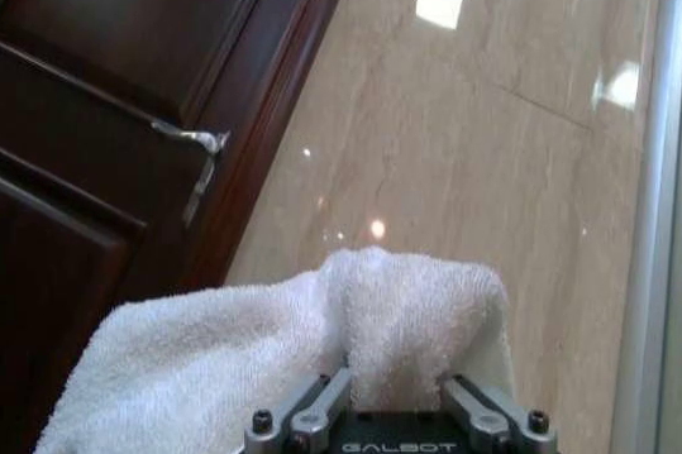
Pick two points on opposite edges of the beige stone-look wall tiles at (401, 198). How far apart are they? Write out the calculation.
True span ≈ 54.2 cm
Opposite edges: (264, 183), (634, 225)
Span in the image = √((634 - 264)² + (225 - 183)²) = 372 px
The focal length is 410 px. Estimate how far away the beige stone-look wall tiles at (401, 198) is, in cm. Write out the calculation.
Depth = focal length × true span / span in the image = 410 × 54.2 / 372 = 59.7 cm
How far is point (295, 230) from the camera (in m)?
0.568
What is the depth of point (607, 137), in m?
0.638
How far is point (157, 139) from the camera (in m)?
0.710
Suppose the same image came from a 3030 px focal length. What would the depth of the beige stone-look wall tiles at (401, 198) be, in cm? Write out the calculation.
Depth = focal length × true span / span in the image = 3030 × 54.2 / 372 = 441.5 cm
